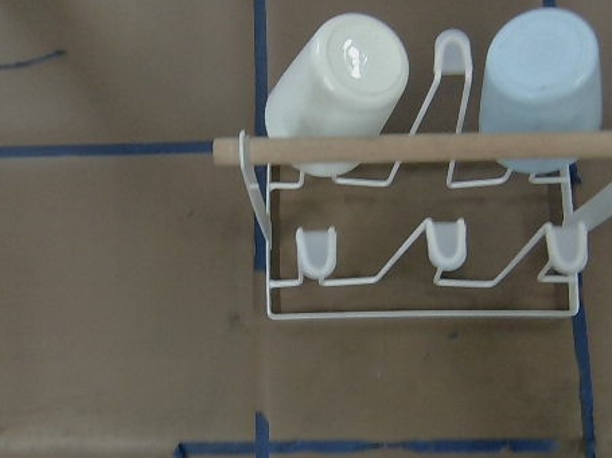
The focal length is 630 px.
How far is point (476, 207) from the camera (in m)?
0.484
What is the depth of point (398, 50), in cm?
34.2
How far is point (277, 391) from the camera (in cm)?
47.1
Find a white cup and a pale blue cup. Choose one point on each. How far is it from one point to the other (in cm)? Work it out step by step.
White cup: at (336, 78), depth: about 33.5 cm
Pale blue cup: at (541, 85), depth: about 34.6 cm
Offset across the image: about 11.4 cm
Depth offset = 34.6 - 33.5 = 1.1 cm
Straight-line distance = sqrt(offset across the image^2 + depth offset^2) = sqrt(11.4^2 + 1.1^2) = 11.5 cm
